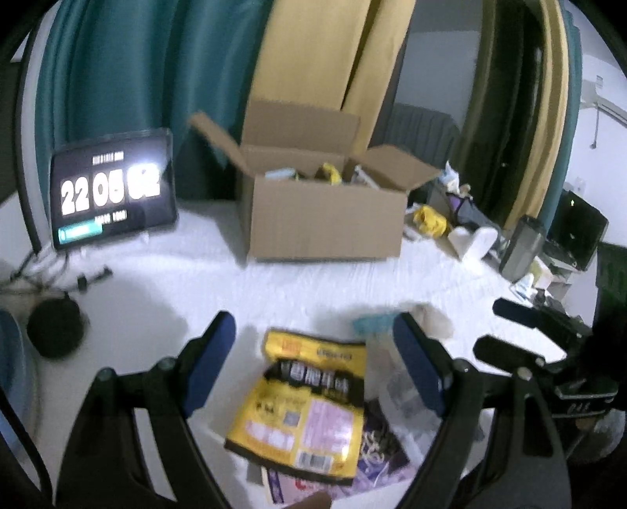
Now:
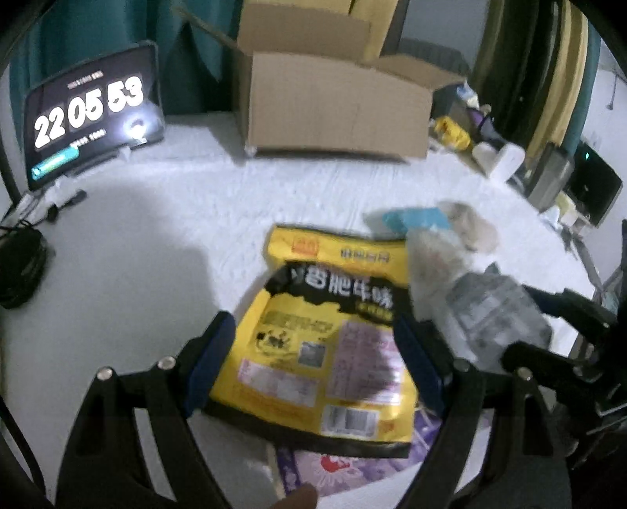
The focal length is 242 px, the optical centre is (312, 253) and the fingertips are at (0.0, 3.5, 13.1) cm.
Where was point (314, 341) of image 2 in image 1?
[293, 411]
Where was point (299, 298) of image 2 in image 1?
[285, 384]
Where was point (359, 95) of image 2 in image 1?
[342, 211]
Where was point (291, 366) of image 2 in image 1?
[278, 425]
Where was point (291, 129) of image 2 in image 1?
[284, 244]
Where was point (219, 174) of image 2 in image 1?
[225, 276]
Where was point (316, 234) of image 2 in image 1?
[299, 337]
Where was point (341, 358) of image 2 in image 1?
[310, 422]
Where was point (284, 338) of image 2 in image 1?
[274, 408]
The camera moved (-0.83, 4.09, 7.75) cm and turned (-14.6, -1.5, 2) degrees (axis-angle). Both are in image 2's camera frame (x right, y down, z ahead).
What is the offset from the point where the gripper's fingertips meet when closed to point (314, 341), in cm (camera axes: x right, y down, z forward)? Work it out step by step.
In image 1: (293, 411)
Lens distortion: too large to triangulate
Estimated depth ≈ 12.5 cm
Right of the camera ≈ 0.1 cm
Down from the camera ≈ 4.8 cm
Offset = (right, down, depth) - fingertips = (0.1, 4.8, 12.5) - (0.0, 3.5, 13.1) = (0.1, 1.3, -0.6) cm
Would closing now pinch that exact spot? maybe
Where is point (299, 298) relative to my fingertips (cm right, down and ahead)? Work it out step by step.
In image 1: (285, 384)
Lens distortion: too large to triangulate
Estimated depth ≈ 13.9 cm
Right of the camera = (x - centre x) × depth / focal length = (299 - 312) × 13.9 / 242 = -0.7 cm
Down from the camera = (y - centre y) × depth / focal length = (298 - 253) × 13.9 / 242 = 2.6 cm
Offset = (right, down, depth) - fingertips = (-0.7, 2.6, 13.9) - (0.0, 3.5, 13.1) = (-0.7, -0.9, 0.8) cm
Would closing now pinch that exact spot? maybe
